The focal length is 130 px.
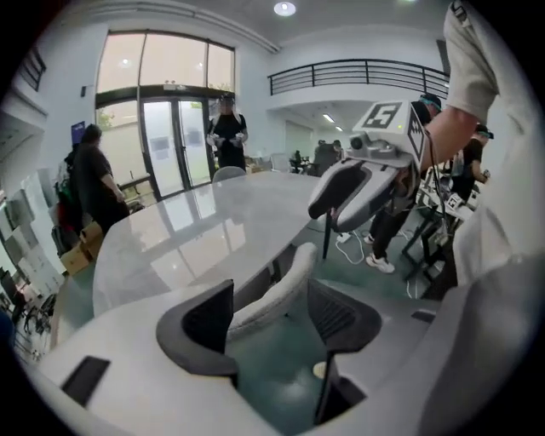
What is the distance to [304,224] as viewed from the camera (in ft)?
1.153

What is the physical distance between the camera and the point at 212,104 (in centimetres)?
271.4

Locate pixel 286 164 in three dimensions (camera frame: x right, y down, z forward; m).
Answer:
(0.296, -1.119, 2.589)

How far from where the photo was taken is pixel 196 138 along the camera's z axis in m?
2.770

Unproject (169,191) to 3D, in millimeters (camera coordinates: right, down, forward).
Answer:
(-2556, -658, 2650)

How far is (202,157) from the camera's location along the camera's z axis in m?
3.092

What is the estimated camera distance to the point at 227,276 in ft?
0.674

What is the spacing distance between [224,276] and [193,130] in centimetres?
390.4

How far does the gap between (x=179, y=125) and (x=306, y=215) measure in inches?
147.76

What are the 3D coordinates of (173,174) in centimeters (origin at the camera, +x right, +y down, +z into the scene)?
(-243.7, -105.3, 262.2)

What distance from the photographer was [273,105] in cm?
390.3

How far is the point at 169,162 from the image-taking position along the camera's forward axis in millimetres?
2440

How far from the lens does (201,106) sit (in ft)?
8.194

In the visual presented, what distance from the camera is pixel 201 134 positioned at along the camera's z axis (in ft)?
9.302
